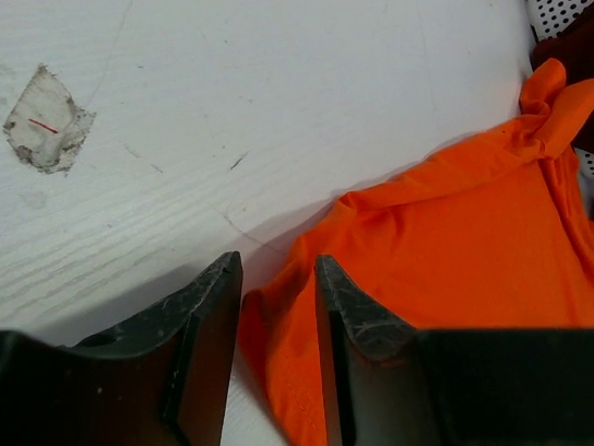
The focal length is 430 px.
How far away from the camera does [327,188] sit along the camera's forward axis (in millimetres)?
213

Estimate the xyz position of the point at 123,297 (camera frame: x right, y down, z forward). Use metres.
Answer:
(-0.054, 0.023, 0.133)

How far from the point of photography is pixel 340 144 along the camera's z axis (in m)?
0.23

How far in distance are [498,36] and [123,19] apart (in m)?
0.46

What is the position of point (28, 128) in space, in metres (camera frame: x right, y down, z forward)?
(-0.077, -0.027, 0.121)

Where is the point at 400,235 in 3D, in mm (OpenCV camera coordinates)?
(57, 7, 238)

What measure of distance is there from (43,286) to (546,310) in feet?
1.42

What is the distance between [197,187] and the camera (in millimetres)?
159

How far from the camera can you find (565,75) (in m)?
0.50

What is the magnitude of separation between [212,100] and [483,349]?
154 mm

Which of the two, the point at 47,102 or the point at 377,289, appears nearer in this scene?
the point at 47,102

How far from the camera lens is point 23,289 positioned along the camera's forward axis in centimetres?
11.4

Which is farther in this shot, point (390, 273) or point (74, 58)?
point (390, 273)

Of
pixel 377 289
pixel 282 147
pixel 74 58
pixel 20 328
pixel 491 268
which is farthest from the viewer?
pixel 491 268

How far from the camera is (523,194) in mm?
423

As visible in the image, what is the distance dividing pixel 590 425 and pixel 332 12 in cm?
25.4

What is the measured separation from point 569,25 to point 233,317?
625 millimetres

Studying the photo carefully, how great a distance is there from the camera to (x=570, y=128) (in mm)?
441

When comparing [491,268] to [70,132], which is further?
[491,268]

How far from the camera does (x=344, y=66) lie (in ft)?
0.80

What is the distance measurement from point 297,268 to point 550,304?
36.1cm

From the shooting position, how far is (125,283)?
0.439 feet

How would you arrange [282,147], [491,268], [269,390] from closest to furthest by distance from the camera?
[269,390] < [282,147] < [491,268]
